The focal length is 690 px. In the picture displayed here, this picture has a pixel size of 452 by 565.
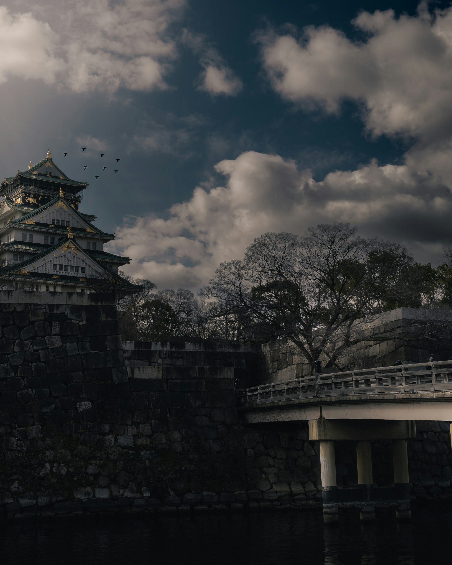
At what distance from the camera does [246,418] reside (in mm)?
37783

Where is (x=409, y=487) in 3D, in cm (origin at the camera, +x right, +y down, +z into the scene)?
(788, 884, 3015)

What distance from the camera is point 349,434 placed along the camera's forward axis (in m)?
28.9

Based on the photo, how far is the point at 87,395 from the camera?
1371 inches

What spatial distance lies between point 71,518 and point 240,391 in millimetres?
12082

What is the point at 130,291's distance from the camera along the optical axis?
220 feet

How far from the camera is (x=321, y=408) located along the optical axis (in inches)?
1143

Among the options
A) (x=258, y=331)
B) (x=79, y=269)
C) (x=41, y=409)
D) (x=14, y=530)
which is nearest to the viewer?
(x=14, y=530)

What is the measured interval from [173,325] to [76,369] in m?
25.5

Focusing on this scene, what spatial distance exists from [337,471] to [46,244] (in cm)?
4503

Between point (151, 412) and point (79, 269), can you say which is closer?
point (151, 412)

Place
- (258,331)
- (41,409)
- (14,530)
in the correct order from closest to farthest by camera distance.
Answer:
1. (14,530)
2. (41,409)
3. (258,331)

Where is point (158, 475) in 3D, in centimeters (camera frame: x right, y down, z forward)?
(-335, 958, 3432)

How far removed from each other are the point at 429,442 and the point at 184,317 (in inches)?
1191

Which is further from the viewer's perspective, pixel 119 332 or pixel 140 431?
pixel 119 332

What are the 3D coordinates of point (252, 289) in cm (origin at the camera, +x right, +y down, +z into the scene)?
(153, 41, 4062)

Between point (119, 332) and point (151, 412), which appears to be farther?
point (119, 332)

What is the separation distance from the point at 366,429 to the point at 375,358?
10.0 metres

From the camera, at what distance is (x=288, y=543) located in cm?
2411

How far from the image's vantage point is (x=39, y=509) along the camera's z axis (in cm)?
3150

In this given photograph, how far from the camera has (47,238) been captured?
72.9m

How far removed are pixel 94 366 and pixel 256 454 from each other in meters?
9.76

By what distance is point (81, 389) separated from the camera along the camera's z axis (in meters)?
34.9
